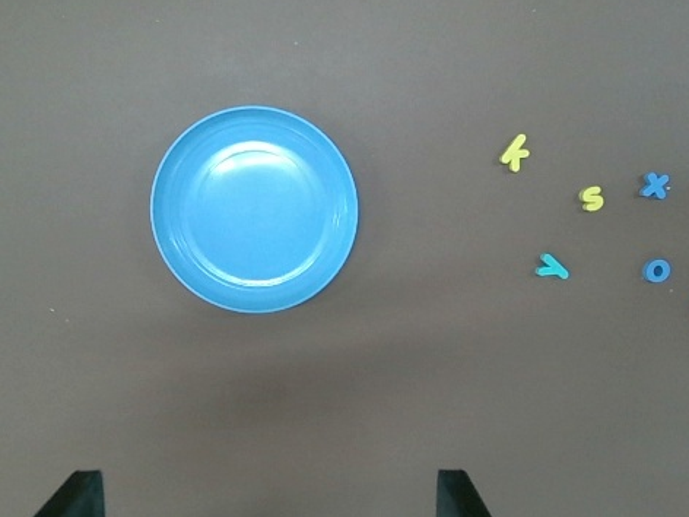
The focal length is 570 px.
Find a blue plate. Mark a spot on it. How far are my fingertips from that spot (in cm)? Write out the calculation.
Where the fingertips would meet: pixel (272, 483), depth ~ 16.4 cm
Blue plate: pixel (253, 193), depth ~ 55.7 cm
Ahead = object depth - fingertip depth = 55.7 - 16.4 = 39.3 cm
Right of the fingertips ~ -4.4 cm
Down from the fingertips ~ -13.7 cm
Straight-line distance = sqrt(ahead**2 + right**2 + down**2) = sqrt(39.3**2 + (-4.4)**2 + (-13.7)**2) = 41.9 cm
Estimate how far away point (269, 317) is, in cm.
58.3
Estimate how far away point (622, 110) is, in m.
0.56
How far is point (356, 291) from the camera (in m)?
0.58
